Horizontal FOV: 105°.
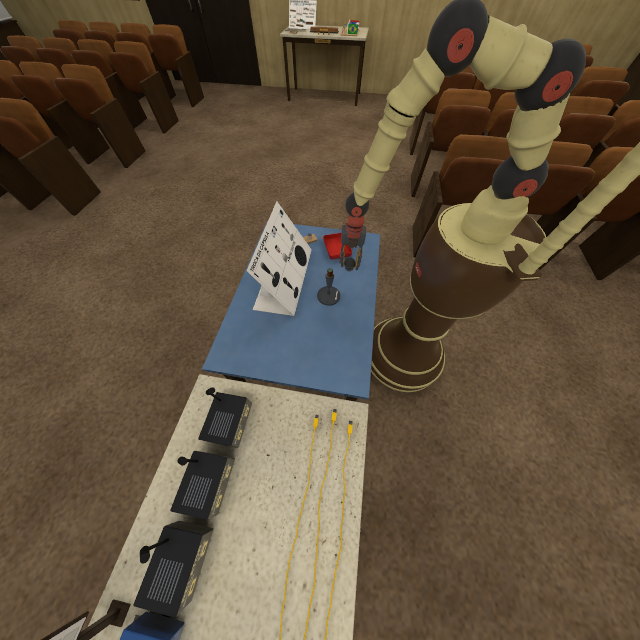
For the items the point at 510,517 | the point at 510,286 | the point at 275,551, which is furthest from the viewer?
the point at 510,517

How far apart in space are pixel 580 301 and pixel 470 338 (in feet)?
3.695

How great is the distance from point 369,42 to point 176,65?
10.525 feet

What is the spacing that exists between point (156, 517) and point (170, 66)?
6150 mm

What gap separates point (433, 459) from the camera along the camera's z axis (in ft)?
4.938

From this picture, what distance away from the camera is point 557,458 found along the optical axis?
4.952 ft

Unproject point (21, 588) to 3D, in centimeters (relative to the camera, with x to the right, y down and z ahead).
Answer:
(-147.3, 132.5, 121.3)

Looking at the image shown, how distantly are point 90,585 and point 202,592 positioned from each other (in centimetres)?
117.0

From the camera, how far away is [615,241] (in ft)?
7.019

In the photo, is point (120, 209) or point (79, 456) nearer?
point (79, 456)

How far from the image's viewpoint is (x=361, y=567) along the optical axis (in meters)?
1.255

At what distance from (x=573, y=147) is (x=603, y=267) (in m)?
1.107

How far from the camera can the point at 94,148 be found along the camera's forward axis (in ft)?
10.834

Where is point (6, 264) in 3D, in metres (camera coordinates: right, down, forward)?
(-2.979, -0.527, 2.335)

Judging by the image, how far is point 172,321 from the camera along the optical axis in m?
2.012

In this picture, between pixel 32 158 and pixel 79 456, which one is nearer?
pixel 79 456

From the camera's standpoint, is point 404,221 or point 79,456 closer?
point 79,456

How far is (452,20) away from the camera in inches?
18.33

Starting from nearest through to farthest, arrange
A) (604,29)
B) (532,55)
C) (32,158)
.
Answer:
(532,55) → (32,158) → (604,29)

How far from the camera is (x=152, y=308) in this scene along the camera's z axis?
2.078 m

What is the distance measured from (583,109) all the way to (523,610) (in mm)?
3935

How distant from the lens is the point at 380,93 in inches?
180.96

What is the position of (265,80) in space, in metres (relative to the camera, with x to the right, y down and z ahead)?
(-1.047, -4.602, 4.722)
